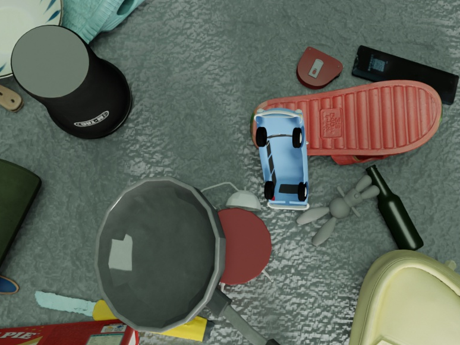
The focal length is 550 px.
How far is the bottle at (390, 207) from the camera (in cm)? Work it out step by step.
Edges: (368, 167), (413, 250)
Real size parallel to the image plane ≈ 12.5 cm
Size in the image = √((413 − 368)² + (250 − 167)²) = 94 px
Distance = focal length × real size ÷ size in the image = 550 × 12.5 ÷ 94 = 73.1 cm
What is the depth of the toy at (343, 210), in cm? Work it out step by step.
Edges: (312, 238), (378, 188)
Real size parallel to the image plane ≈ 10.9 cm
Size in the image = √((378 − 312)² + (238 − 188)²) = 83 px
Distance = focal length × real size ÷ size in the image = 550 × 10.9 ÷ 83 = 72.2 cm
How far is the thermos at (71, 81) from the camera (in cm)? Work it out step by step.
Edges: (17, 40), (121, 126)
Real size parallel to the image plane ≈ 15.2 cm
Size in the image = √((121 − 17)² + (126 − 40)²) = 135 px
Distance = focal length × real size ÷ size in the image = 550 × 15.2 ÷ 135 = 61.9 cm
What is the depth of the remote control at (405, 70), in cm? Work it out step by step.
Edges: (355, 59), (456, 91)
Real size parallel to the image plane ≈ 14.9 cm
Size in the image = √((456 − 355)² + (91 − 59)²) = 106 px
Distance = focal length × real size ÷ size in the image = 550 × 14.9 ÷ 106 = 77.3 cm
